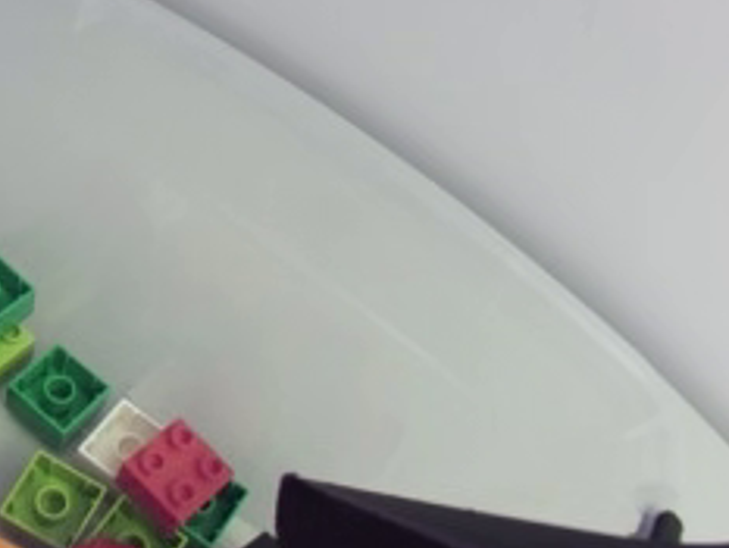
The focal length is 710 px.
[request] Checking: how far is the bricks at <39, 490> from my camera right now in metres? Format: JSON
[reply] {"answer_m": 0.240}
[request] How much is the distance from the bricks at <39, 490> to the container at <386, 252> in metres? Format: JSON
[reply] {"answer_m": 0.160}
[request] Depth of the container at <386, 252> from the viewer in metres? Format: JSON
[reply] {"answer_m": 0.199}
